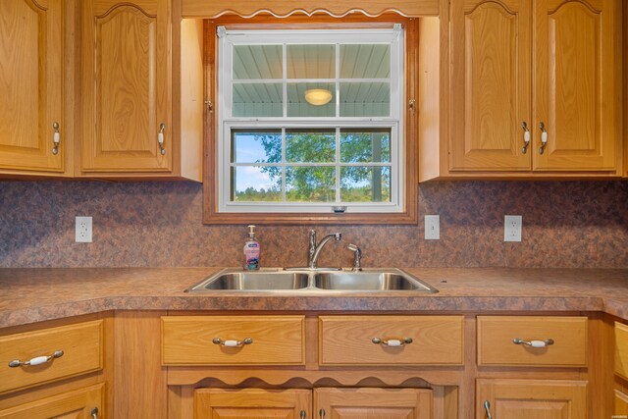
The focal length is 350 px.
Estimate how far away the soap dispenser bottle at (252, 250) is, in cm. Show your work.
Edge pixels: (251, 224), (251, 270)
Physical size ≈ 21.9 cm
Size in the image = 270 − 224 = 46 px
Distance = focal length × physical size / size in the image = 350 × 21.9 / 46 = 166.6 cm
